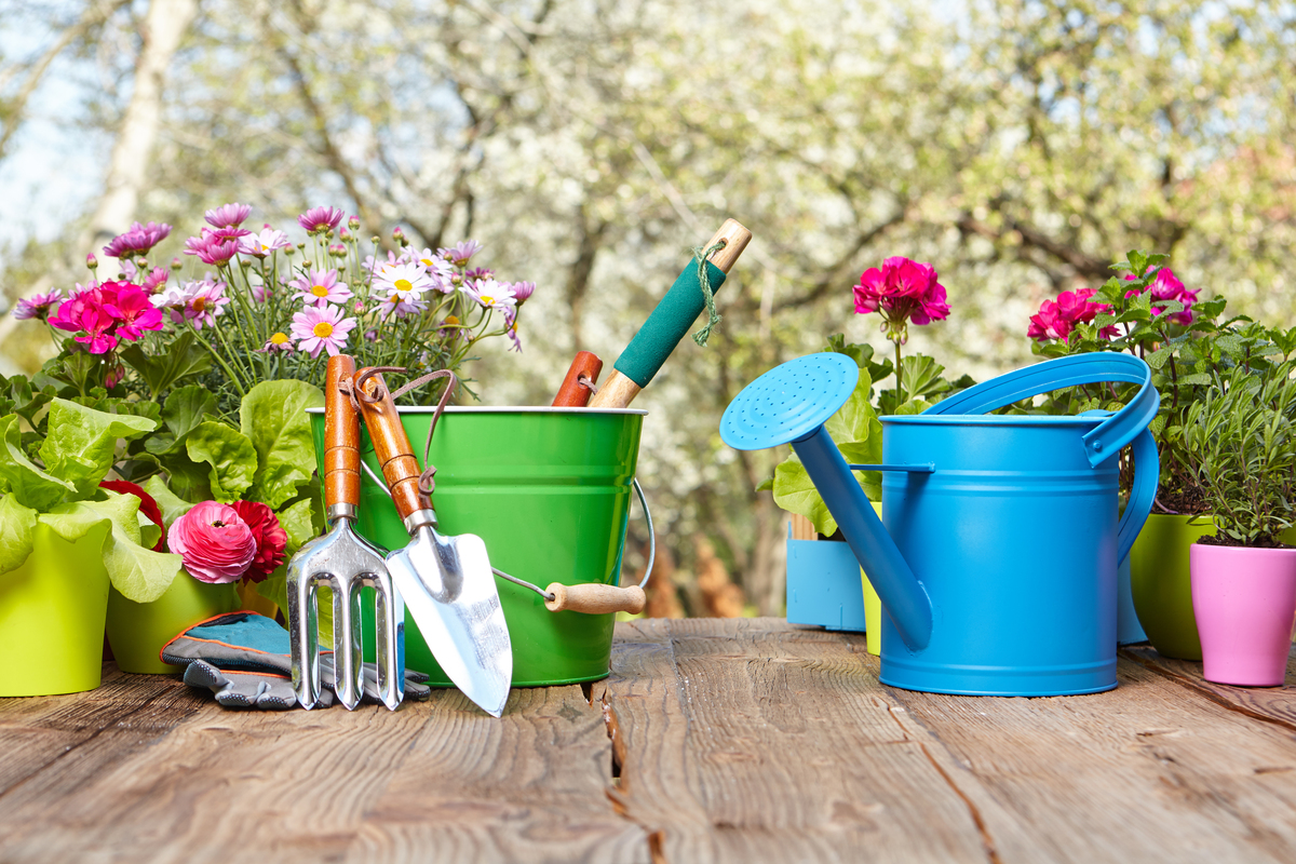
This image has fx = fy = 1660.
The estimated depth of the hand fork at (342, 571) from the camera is 4.0ft.
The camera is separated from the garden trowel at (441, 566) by 4.1ft.
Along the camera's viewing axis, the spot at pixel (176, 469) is 4.7ft out.
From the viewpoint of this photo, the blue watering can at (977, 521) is 4.2ft away.
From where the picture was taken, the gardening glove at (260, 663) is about 4.2ft away.
